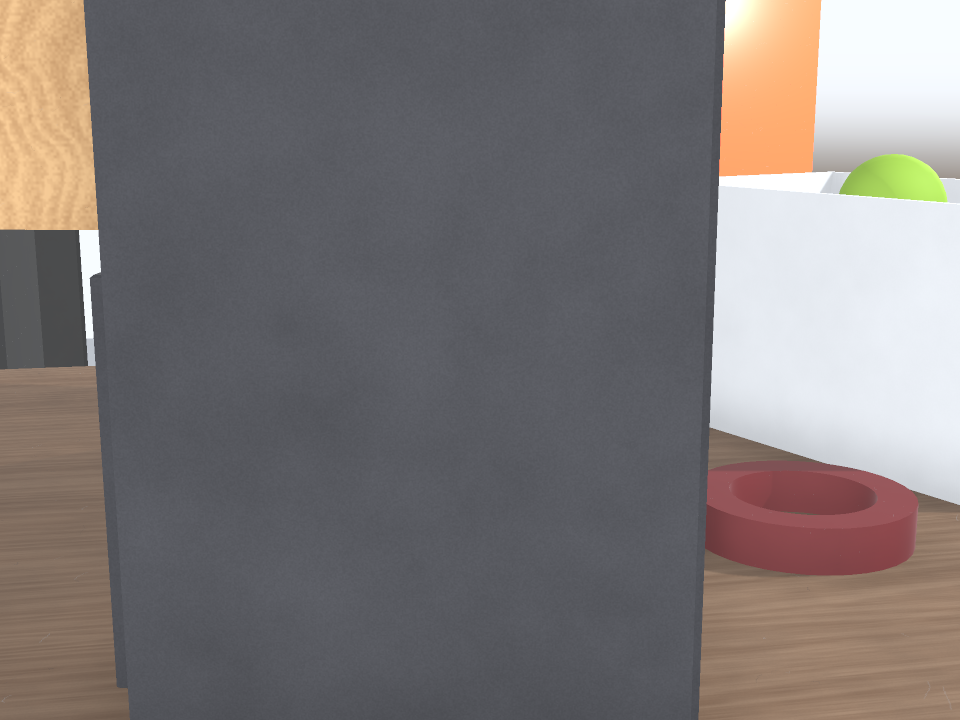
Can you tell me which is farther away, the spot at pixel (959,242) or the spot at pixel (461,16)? the spot at pixel (959,242)
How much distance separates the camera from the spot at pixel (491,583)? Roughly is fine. approx. 42 cm
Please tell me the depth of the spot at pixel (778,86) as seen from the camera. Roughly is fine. approx. 252 cm
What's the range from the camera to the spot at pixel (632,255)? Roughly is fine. approx. 39 cm
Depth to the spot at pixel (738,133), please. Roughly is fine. approx. 252 cm
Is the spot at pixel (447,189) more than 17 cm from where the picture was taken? yes
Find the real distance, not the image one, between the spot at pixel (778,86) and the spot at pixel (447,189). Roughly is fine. approx. 228 cm
